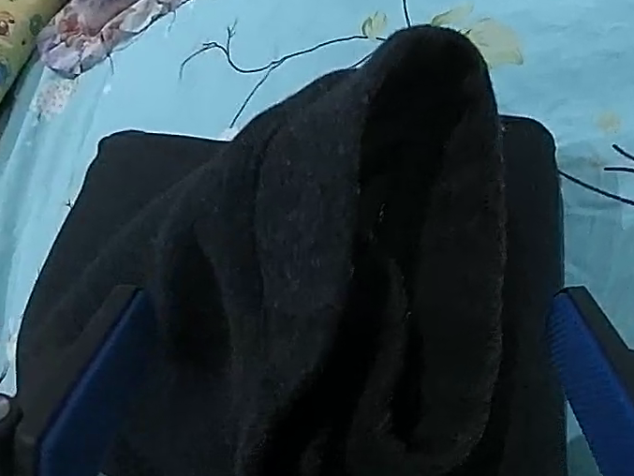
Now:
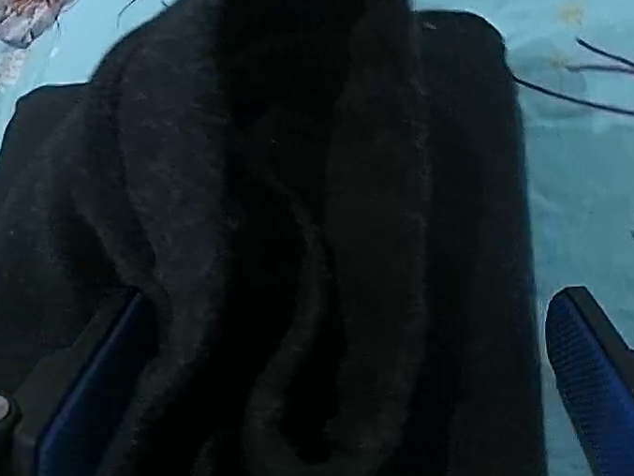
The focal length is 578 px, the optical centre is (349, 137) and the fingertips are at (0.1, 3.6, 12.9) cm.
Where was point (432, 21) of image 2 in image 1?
[503, 124]
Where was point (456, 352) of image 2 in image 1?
[509, 378]
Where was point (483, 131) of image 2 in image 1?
[529, 212]
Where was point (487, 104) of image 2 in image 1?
[536, 191]
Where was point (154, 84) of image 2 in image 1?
[300, 155]
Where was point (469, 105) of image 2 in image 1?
[519, 190]
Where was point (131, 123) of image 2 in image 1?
[272, 180]
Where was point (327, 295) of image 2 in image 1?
[409, 328]
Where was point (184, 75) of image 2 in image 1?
[332, 153]
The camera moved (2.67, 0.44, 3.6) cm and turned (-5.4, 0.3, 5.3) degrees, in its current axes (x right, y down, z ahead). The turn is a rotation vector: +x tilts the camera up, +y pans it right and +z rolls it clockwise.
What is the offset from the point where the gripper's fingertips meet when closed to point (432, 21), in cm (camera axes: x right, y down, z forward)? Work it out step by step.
In image 1: (503, 124)
Lens distortion: small
With the camera's turn undone = (503, 124) rotated by (5.4, -0.3, -5.3) degrees = (497, 55)
Parallax in x = 497 - 432 = 65 px
Pixels from centre = 497 - 349 = 148 px
Depth = (focal length * move right - pixels from centre * move ahead) / parallax = (578 * 2.67 - 148 * 3.6) / 65 = (1543.26 - 532.8) / 65 = 1010.46 / 65 = 15.5 cm
Right of the camera = (x - centre x) * depth / focal length = (432 - 349) * 15.5 / 578 = 2.2 cm
Down from the camera = (y - centre y) * depth / focal length = (21 - 137) * 15.5 / 578 = -3.1 cm
Offset = (right, down, depth) - fingertips = (2.2, -3.1, 15.5) - (0.1, 3.6, 12.9) = (2.1, -6.7, 2.6) cm
Is that point where the fingertips would close? no
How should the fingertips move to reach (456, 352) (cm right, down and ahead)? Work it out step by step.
In image 1: (509, 378)
Lens distortion: too large to triangulate
Depth ≈ 11.3 cm
Right of the camera ≈ 2.2 cm
Down from the camera ≈ 4.5 cm
Offset = (right, down, depth) - fingertips = (2.2, 4.5, 11.3) - (0.1, 3.6, 12.9) = (2.1, 0.9, -1.6) cm
Is that point where the fingertips would close? maybe
